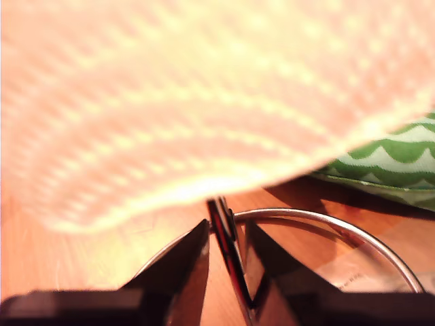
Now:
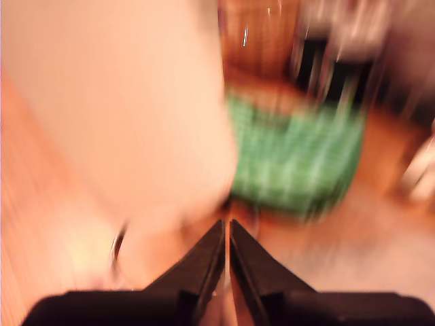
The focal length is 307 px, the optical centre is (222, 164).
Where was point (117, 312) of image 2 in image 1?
on the gripper
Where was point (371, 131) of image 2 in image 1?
out of view
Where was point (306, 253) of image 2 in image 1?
out of view
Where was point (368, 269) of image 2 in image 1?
out of view
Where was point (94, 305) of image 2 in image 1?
on the gripper
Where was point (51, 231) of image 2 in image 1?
[48, 231]
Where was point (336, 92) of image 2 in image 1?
out of view
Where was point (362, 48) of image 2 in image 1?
out of view
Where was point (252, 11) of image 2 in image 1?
out of view
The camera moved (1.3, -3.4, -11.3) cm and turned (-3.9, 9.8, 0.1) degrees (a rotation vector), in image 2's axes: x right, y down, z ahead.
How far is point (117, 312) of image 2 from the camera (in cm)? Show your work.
Same point in image 1: it moves with the camera, so can't triangulate
Depth ≈ 5.3 cm
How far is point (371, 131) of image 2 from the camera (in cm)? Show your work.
Same point in image 1: out of view, so can't triangulate
Depth ≈ 38.2 cm
